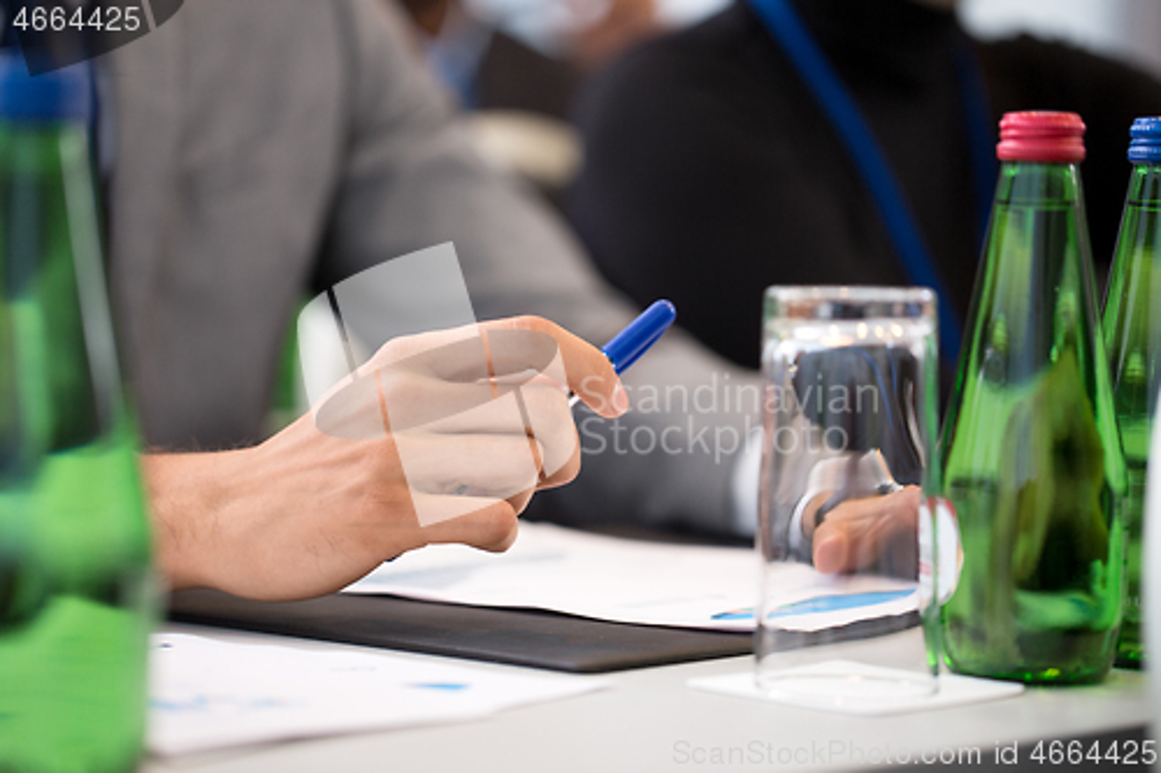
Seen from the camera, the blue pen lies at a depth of 27.0 inches.
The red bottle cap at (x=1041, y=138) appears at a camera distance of 23.4 inches.
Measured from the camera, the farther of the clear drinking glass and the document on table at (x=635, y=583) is the document on table.
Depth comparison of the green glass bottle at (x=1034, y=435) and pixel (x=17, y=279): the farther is the green glass bottle at (x=1034, y=435).
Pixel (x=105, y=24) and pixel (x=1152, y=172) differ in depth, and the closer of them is pixel (x=1152, y=172).
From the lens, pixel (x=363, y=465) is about 28.1 inches away.
